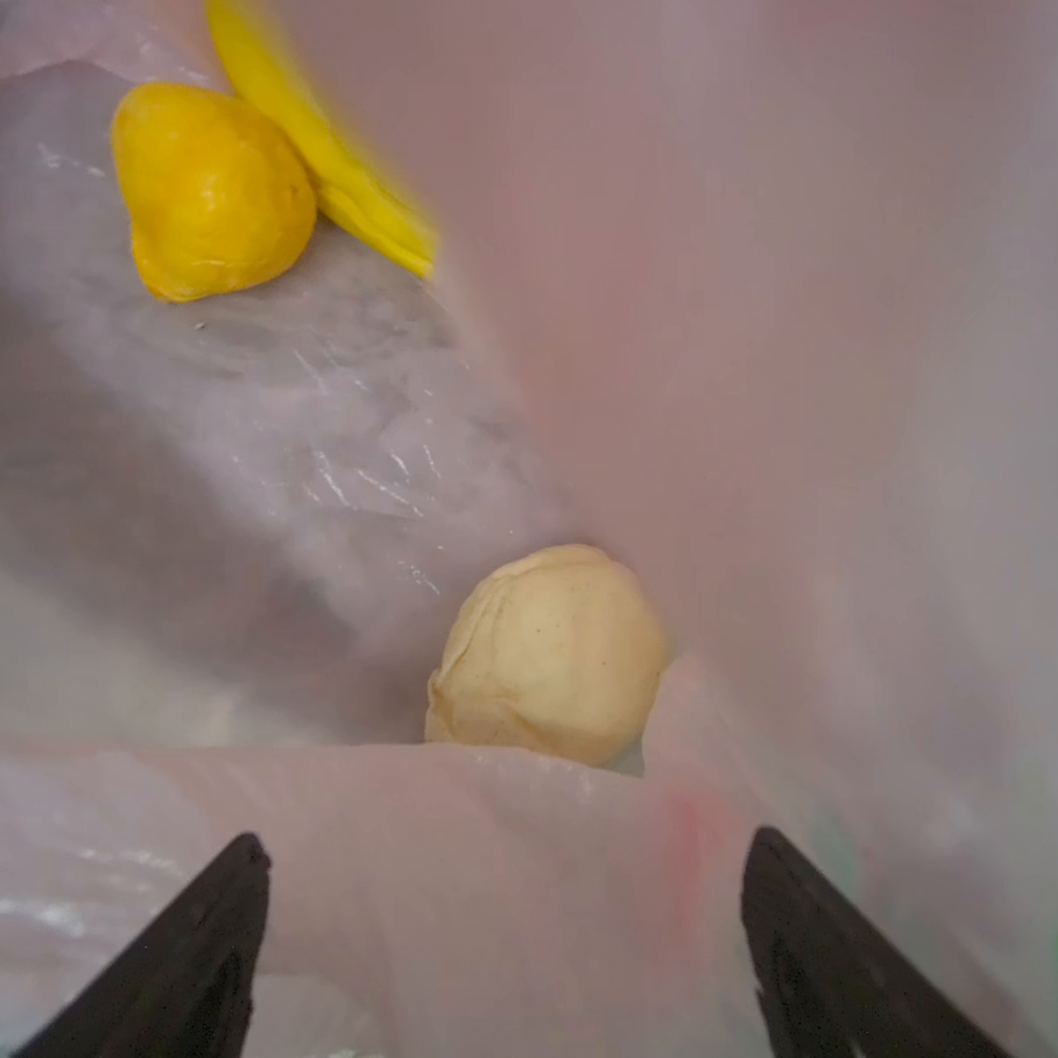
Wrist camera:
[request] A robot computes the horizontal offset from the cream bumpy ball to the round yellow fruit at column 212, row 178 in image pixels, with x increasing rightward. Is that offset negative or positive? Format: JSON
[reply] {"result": "negative"}
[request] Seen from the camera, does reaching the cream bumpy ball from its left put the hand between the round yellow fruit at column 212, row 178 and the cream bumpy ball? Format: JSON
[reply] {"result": "yes"}
